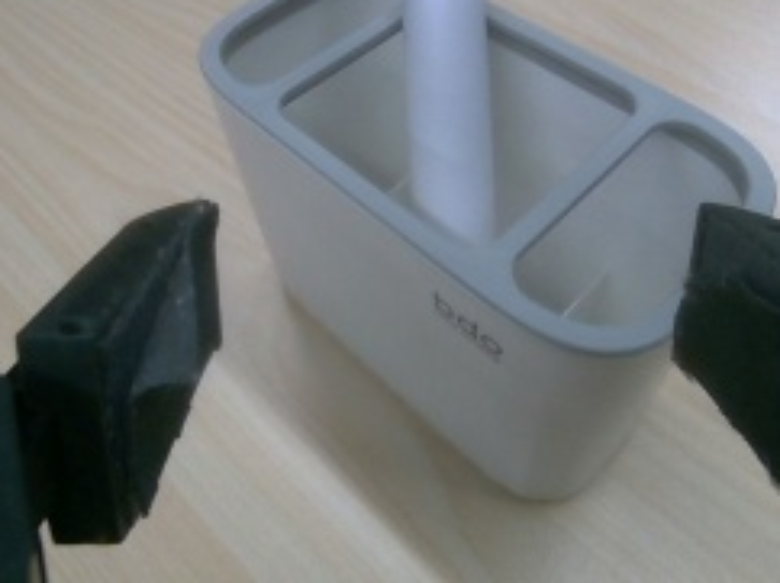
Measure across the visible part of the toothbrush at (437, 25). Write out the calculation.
True size ≈ 2.2 cm
Edges: (403, 27), (484, 23)
Size in pixels = sqrt((484 - 403)^2 + (27 - 23)^2) = 81 px
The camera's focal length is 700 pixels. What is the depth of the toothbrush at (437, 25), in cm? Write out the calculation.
Distance from the camera = focal length * true size / size in pixels = 700 * 2.2 / 81 = 19.0 cm
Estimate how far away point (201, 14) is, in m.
0.397
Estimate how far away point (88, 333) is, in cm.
6.5
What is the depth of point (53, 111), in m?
0.352
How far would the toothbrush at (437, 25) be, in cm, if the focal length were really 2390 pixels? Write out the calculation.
Distance from the camera = focal length * true size / size in pixels = 2390 * 2.2 / 81 = 64.9 cm
